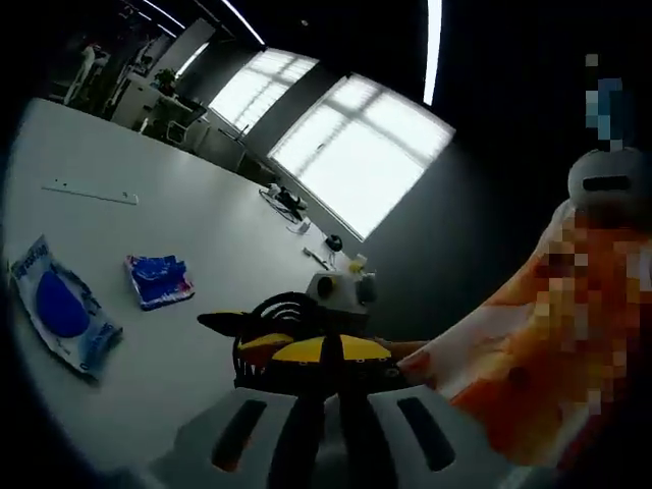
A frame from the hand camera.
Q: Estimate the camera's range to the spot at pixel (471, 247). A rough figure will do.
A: 196 cm, roughly.
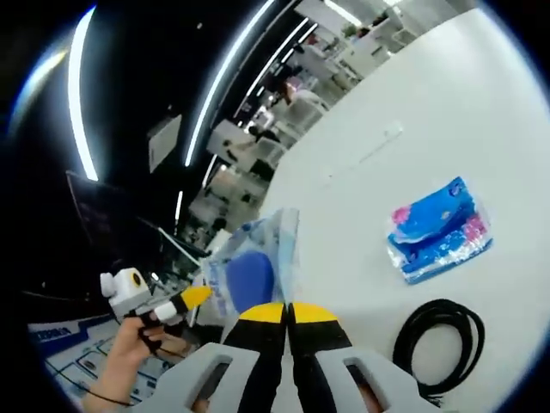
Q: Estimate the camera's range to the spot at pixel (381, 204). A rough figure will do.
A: 29 cm, roughly.
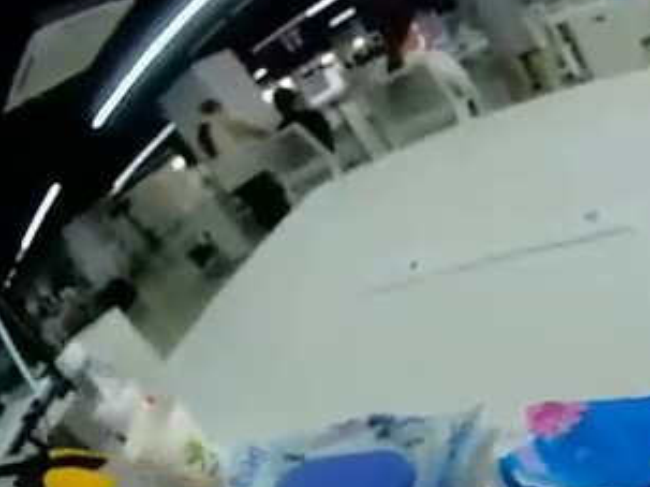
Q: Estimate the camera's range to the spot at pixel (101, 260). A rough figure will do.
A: 463 cm, roughly.
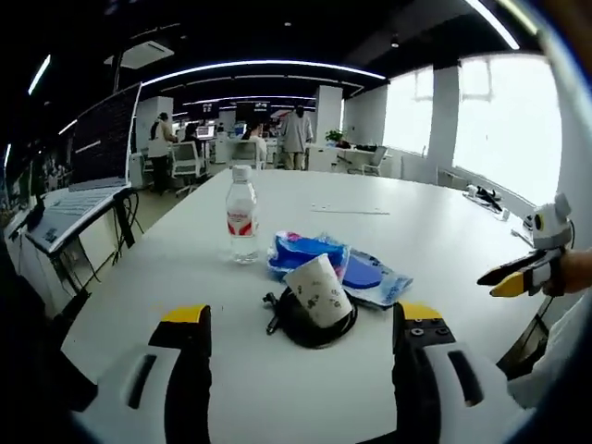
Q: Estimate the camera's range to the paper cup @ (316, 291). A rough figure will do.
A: 21 cm, roughly.
